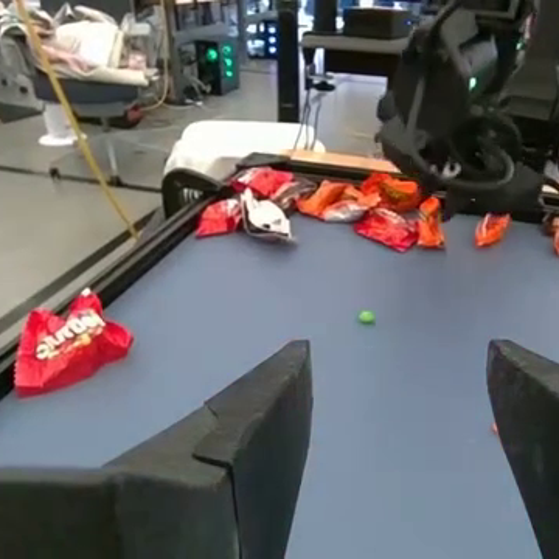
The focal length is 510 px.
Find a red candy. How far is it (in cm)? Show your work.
Pixel: (73, 343)
Opposite edges: (56, 316), (80, 380)
Size in the image = √((80 - 56)² + (380 - 316)²) = 68 px
True size ≈ 4.9 cm
Depth = focal length · true size / size in the image = 510 · 4.9 / 68 = 36.8 cm
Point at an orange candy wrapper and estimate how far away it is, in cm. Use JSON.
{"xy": [429, 225], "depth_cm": 56.8}
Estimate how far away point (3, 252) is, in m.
2.19
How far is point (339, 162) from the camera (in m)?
0.74
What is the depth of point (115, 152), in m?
3.22
